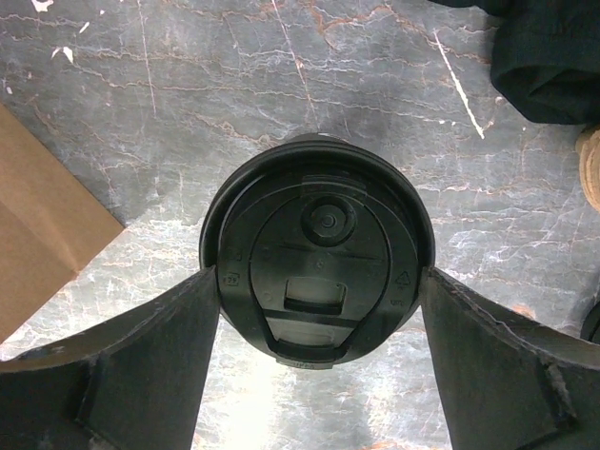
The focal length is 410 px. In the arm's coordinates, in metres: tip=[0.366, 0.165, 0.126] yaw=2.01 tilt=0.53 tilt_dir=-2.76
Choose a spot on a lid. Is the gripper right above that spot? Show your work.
Lid: pixel (318, 243)
Going straight down, the gripper lands at: (319, 275)
Gap right in the picture ≈ 0.001 m
Gap up in the picture ≈ 0.013 m
Picture right, in the arm's axes = (cos(yaw), sin(yaw)) = (cos(2.01), sin(2.01)) = (-0.425, 0.905)
Picture up, in the arm's axes = (-sin(yaw), cos(yaw)) = (-0.905, -0.425)
Move = gap right * picture right + gap up * picture up = 0.001 * (-0.425, 0.905) + 0.013 * (-0.905, -0.425) = (-0.012, -0.005) m
Target = tip + move = (0.366, 0.165) + (-0.012, -0.005) = (0.354, 0.160) m
Length of the move = sqrt((-0.012)^2 + (-0.005)^2) = 0.013 m
Lined up (within 0.02 m)? 0.013 < 0.02, so yes
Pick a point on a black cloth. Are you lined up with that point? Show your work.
Black cloth: pixel (576, 47)
Going straight down, the gripper lands at: (319, 275)
Gap right in the picture ≈ 0.122 m
Gap up in the picture ≈ 0.082 m
Picture right, in the arm's axes = (cos(yaw), sin(yaw)) = (cos(2.01), sin(2.01)) = (-0.425, 0.905)
Picture up, in the arm's axes = (-sin(yaw), cos(yaw)) = (-0.905, -0.425)
Move = gap right * picture right + gap up * picture up = 0.122 * (-0.425, 0.905) + 0.082 * (-0.905, -0.425) = (-0.126, 0.076) m
Target = tip + move = (0.366, 0.165) + (-0.126, 0.076) = (0.240, 0.241) m
Length of the move = sqrt((-0.126)^2 + 0.076^2) = 0.147 m
Lined up (within 0.02 m)? 0.147 >= 0.02, so no
